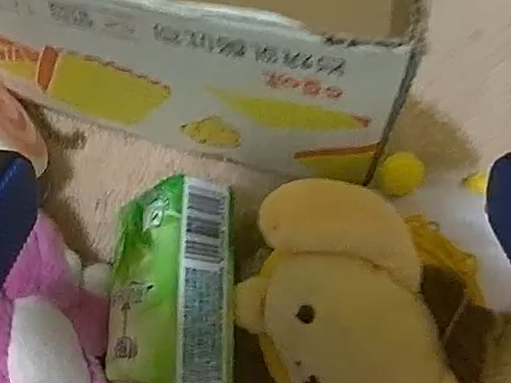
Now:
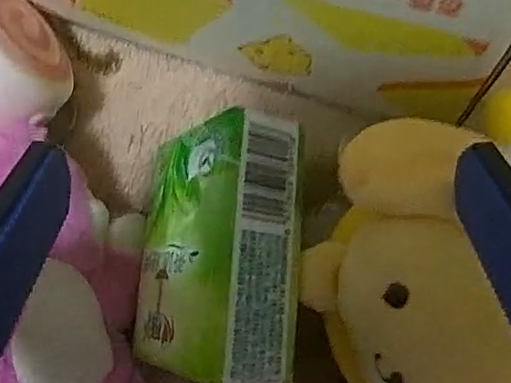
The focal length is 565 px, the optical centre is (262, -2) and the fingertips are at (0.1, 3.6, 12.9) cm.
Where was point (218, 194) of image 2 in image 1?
[166, 241]
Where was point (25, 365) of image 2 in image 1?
[18, 380]
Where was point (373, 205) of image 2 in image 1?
[285, 246]
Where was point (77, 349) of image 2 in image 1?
[60, 369]
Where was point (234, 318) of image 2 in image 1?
[182, 335]
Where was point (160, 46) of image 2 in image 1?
[117, 126]
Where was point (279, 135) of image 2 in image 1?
[213, 195]
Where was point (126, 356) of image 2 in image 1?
[101, 376]
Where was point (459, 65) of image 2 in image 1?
[354, 135]
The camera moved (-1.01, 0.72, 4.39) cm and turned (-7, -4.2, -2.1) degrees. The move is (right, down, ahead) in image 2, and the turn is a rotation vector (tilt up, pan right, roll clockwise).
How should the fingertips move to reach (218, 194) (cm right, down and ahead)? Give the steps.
Match in image 1: (166, 241)
Lens distortion: too large to triangulate
Depth: about 13.8 cm
Right of the camera: about -1.1 cm
Down from the camera: about 5.0 cm
From the fingertips = (right, down, depth) - fingertips = (-1.1, 5.0, 13.8) - (0.1, 3.6, 12.9) = (-1.2, 1.4, 0.9) cm
Would closing now pinch that exact spot? maybe
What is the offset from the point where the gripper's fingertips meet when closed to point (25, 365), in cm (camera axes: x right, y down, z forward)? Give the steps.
Match in image 1: (18, 380)
Lens distortion: too large to triangulate
Depth: about 11.5 cm
Right of the camera: about -6.2 cm
Down from the camera: about 9.6 cm
From the fingertips = (right, down, depth) - fingertips = (-6.2, 9.6, 11.5) - (0.1, 3.6, 12.9) = (-6.3, 6.0, -1.4) cm
Would closing now pinch that exact spot? no
